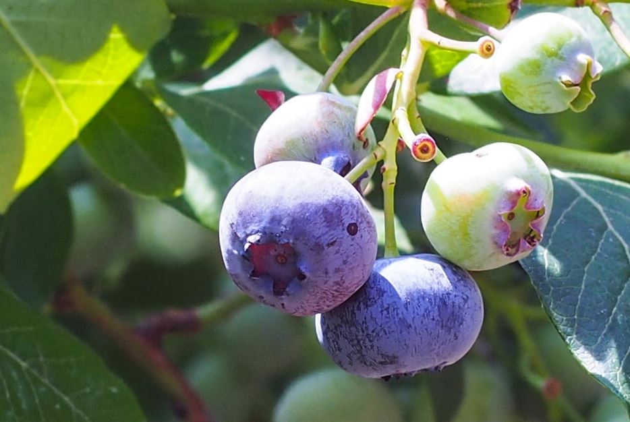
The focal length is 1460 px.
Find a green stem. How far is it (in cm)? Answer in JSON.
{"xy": [389, 189], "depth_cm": 14.0}
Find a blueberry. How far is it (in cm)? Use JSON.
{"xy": [404, 318], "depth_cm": 13.5}
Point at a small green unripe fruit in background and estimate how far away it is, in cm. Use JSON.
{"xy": [487, 205], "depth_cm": 13.3}
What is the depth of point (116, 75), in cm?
17.3
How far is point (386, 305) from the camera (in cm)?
13.5
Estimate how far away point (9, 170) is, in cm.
17.2
